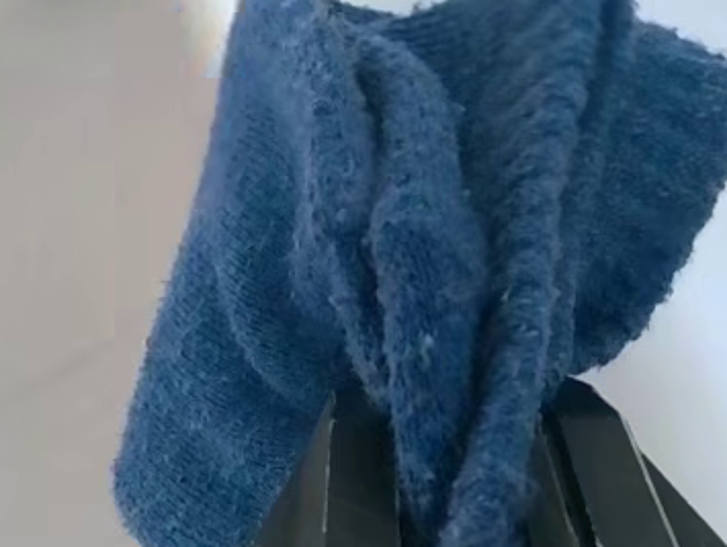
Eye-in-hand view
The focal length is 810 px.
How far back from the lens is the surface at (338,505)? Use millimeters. 63 mm
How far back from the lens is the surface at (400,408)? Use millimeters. 67 mm
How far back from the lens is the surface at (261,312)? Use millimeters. 101 mm
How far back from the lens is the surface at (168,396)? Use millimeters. 112 mm
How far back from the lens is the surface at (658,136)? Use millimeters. 88 mm
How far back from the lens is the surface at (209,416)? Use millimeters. 109 mm
